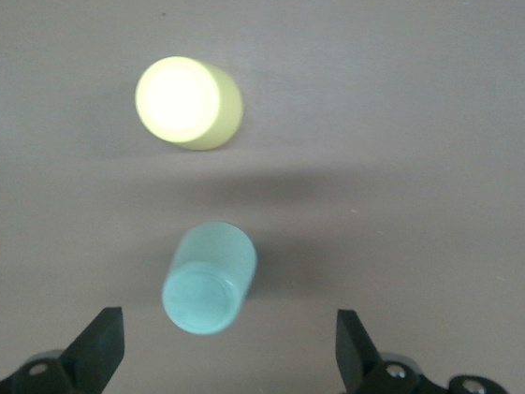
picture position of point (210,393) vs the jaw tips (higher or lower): lower
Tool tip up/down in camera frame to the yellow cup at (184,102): up
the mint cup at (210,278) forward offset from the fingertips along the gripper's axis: 90 mm
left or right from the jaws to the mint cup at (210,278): left
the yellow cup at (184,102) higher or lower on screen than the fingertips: higher
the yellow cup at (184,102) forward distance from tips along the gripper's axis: 89 mm
